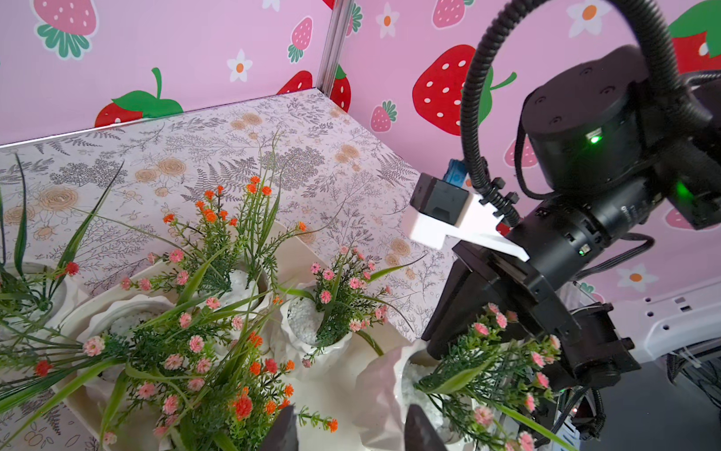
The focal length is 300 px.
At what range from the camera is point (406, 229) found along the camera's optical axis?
203mm

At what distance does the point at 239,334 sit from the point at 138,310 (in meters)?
0.117

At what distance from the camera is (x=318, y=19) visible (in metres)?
0.734

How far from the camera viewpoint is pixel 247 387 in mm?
194

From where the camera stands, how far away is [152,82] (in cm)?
53.2

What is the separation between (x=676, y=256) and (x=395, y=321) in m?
0.551

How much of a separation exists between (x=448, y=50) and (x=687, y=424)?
790 mm

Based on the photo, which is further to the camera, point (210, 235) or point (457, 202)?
point (210, 235)

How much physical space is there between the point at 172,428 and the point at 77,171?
0.425 metres

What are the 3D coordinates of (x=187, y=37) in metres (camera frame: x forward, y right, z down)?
(0.538, -0.304, -0.306)

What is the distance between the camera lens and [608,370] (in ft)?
1.227

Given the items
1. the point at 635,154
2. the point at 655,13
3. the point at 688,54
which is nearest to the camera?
the point at 655,13

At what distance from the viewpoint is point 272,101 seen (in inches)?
27.94

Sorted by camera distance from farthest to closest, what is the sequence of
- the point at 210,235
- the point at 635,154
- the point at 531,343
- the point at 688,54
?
the point at 688,54, the point at 210,235, the point at 531,343, the point at 635,154

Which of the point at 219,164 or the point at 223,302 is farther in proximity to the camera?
the point at 219,164

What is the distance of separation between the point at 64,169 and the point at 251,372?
17.23 inches

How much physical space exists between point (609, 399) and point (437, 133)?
0.583 meters

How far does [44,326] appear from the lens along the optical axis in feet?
0.756

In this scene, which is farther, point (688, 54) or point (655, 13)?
point (688, 54)

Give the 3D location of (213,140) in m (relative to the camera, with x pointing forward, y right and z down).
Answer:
(0.558, -0.273, -0.145)

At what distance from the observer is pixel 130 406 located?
18.5 cm

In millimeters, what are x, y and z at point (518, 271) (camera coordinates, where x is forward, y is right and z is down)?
(195, 103, 29)

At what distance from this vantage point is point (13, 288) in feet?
0.710
